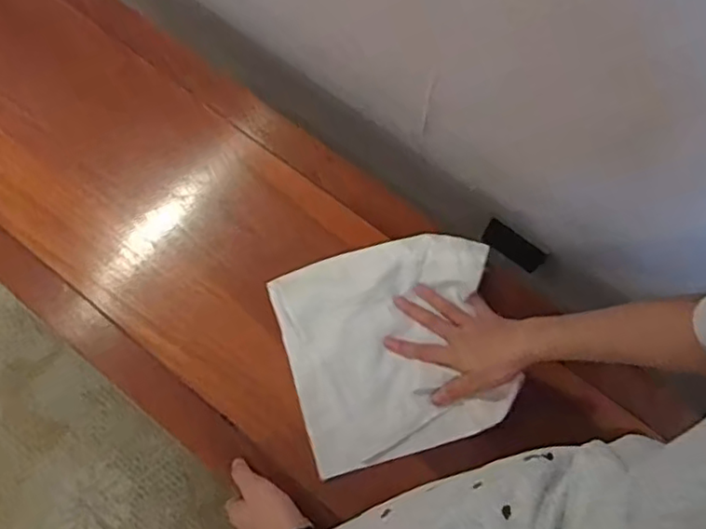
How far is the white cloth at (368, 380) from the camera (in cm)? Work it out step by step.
Endpoints: (307, 437), (523, 377)
Actual size ≈ 24.8 cm
Size in the image = √((523 - 307)² + (437 - 377)²) = 224 px
Focal length ≈ 620 px
Depth = focal length · actual size / size in the image = 620 · 24.8 / 224 = 68.6 cm
